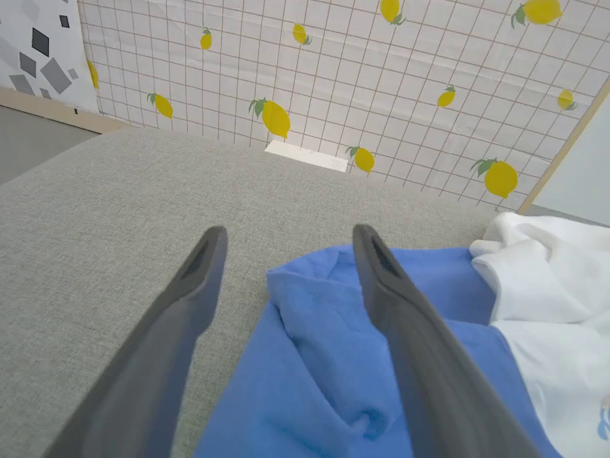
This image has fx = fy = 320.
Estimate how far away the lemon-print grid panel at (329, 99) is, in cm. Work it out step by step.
Actual span ≈ 120.9 cm
Opposite edges: (96, 99), (595, 99)
Apparent span = 595 - 96 = 499 px
Distance = focal length × actual span / apparent span = 320 × 120.9 / 499 = 77.5 cm
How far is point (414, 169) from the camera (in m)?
0.795
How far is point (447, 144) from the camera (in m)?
0.740
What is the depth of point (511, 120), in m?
0.675
